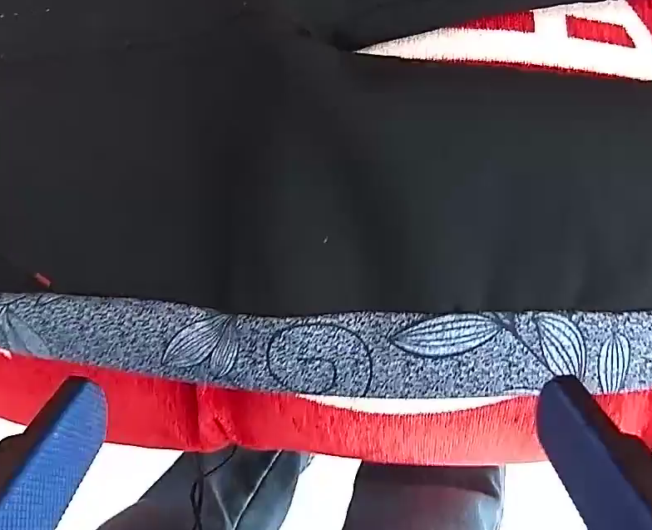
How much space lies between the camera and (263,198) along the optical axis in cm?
24.4

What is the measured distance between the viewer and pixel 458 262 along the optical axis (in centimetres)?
21.8

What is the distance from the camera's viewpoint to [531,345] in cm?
22.0

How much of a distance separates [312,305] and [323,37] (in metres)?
0.14

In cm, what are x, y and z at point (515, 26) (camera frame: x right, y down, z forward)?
(9.5, -11.7, 22.2)

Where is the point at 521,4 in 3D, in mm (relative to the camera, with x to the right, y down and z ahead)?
(99, -129, 219)

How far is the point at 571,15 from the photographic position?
217 mm

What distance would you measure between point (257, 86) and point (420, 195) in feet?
0.32

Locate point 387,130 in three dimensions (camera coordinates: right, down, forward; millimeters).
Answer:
(29, -62, 229)

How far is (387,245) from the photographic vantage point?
22.8cm

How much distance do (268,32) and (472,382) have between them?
7.98 inches

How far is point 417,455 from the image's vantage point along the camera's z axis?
0.28 m

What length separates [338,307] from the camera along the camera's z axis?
0.764 feet

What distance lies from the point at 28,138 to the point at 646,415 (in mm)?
381

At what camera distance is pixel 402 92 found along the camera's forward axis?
8.98 inches

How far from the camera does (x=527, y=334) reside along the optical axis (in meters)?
0.22

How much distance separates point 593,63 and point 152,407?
0.31 m

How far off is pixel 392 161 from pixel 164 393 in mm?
184
